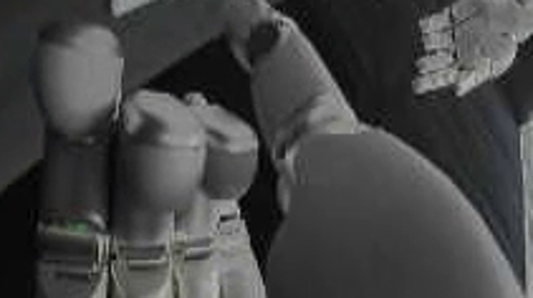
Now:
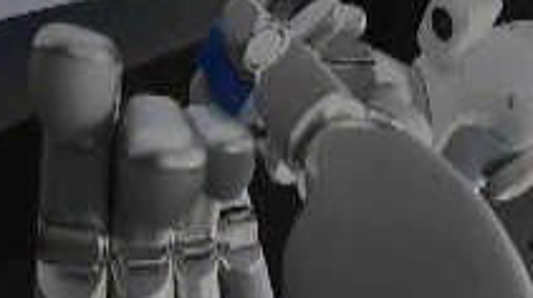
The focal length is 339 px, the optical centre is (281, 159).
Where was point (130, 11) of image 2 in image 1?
out of view
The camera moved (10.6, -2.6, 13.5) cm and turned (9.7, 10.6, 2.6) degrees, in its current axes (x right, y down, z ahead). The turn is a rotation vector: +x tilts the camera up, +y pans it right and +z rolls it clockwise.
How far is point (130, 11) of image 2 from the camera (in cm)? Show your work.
Same point in image 1: out of view, so can't triangulate
Estimated depth ≈ 30.4 cm
